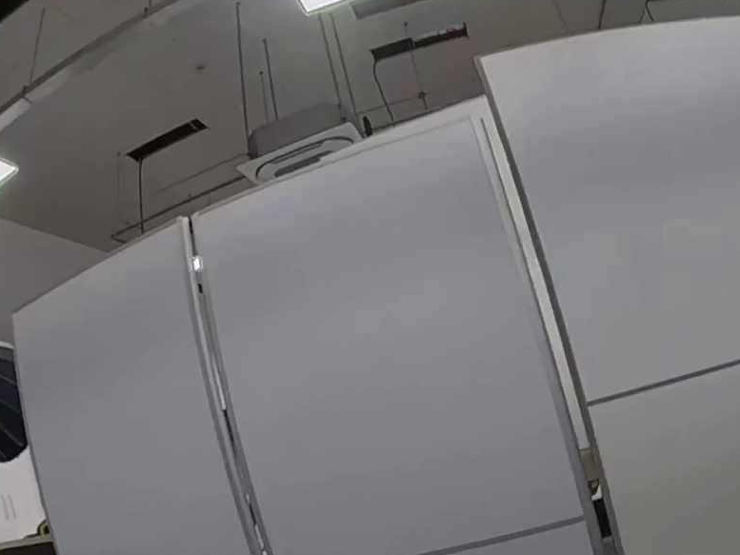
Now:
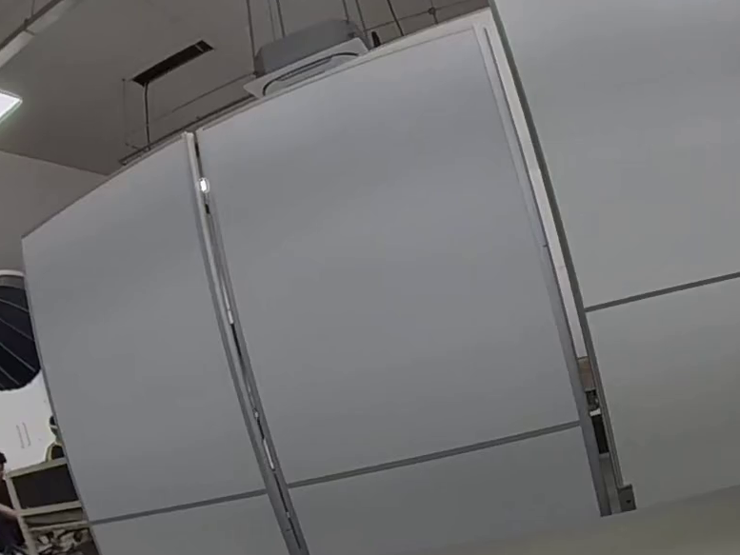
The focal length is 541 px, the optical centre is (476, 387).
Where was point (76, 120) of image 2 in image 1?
[70, 192]
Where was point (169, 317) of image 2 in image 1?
[161, 404]
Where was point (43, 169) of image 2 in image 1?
[36, 239]
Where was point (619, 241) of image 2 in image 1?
[620, 332]
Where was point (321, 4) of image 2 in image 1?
[314, 86]
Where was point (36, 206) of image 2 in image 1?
[29, 274]
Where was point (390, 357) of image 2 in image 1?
[389, 452]
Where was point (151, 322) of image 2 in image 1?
[143, 408]
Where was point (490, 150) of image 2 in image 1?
[489, 242]
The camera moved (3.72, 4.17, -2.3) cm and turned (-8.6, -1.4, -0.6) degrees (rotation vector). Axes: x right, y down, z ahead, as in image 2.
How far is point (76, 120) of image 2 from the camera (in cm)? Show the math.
In image 1: (70, 192)
Lens distortion: too large to triangulate
Estimated depth ~ 584.0 cm
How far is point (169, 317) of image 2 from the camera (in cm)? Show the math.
In image 1: (161, 404)
Lens distortion: too large to triangulate
Estimated depth ~ 160.5 cm
